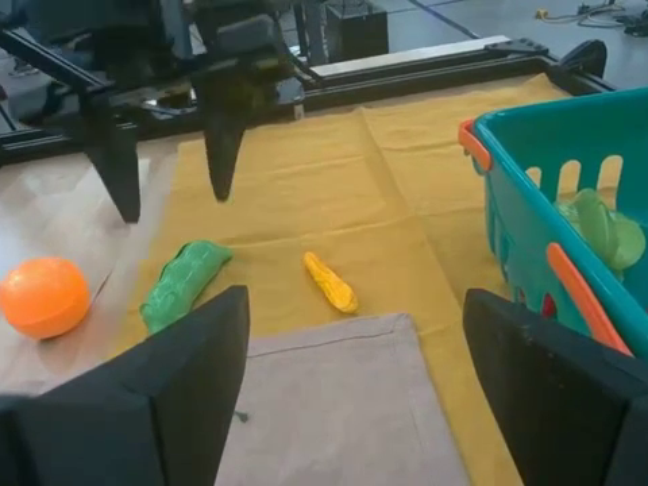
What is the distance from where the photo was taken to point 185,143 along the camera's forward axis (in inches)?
20.71

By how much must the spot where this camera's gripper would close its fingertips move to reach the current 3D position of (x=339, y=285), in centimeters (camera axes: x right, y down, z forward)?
(0.1, 1.0, 17.6)

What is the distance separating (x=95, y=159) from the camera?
29.3cm

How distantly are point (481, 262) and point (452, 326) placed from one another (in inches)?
2.37

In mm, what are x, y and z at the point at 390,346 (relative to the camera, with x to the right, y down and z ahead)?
(38, 59, 254)

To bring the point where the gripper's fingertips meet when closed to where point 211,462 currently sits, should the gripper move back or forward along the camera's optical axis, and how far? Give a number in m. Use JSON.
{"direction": "back", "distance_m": 0.029}

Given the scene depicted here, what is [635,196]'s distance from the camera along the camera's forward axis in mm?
297

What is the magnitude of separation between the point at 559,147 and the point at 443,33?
363.7cm

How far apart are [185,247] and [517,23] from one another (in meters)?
3.88

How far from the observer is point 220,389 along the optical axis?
83mm

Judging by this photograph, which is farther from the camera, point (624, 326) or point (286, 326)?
point (286, 326)

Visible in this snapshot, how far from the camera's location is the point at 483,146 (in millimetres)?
230

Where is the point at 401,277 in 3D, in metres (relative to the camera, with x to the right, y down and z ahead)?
(0.052, 0.023, 0.297)

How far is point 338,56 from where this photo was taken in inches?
84.51

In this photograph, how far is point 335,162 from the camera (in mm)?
437

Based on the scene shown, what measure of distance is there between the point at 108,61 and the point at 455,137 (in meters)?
0.32

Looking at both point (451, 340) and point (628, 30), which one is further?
point (628, 30)

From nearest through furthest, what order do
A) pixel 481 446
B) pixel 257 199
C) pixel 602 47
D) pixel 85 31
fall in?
1. pixel 481 446
2. pixel 85 31
3. pixel 257 199
4. pixel 602 47

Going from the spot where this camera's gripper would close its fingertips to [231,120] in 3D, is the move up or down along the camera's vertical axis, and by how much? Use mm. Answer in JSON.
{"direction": "up", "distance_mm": 97}

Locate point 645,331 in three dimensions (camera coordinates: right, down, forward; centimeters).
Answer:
(9.6, 2.6, 13.1)

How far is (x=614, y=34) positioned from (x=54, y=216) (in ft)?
12.62

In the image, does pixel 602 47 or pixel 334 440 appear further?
pixel 602 47

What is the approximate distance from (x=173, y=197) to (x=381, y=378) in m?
0.29

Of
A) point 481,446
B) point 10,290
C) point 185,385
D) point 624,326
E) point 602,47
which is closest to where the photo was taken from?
point 185,385

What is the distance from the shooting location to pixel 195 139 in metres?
0.53

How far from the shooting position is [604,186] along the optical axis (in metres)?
0.32

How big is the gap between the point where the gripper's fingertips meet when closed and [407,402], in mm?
138
